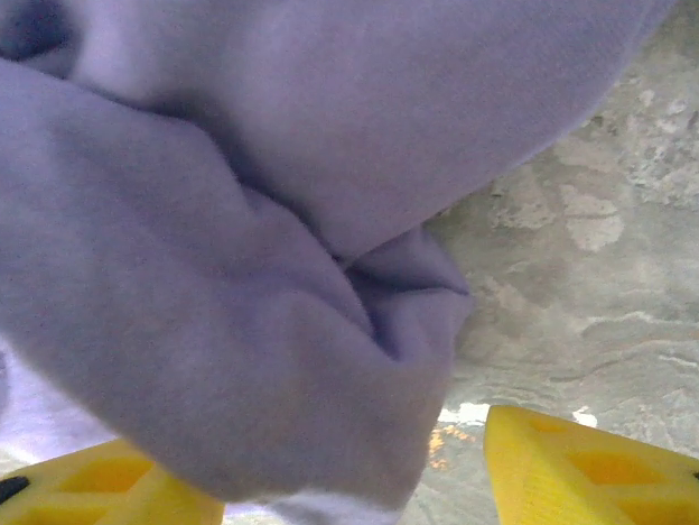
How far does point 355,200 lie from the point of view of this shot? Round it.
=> 3 in.
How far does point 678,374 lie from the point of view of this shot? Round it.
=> 4 in.
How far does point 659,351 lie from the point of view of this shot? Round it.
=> 4 in.
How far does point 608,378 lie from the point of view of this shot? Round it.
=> 4 in.
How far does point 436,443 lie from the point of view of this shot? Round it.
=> 5 in.
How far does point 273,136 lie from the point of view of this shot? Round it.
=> 3 in.
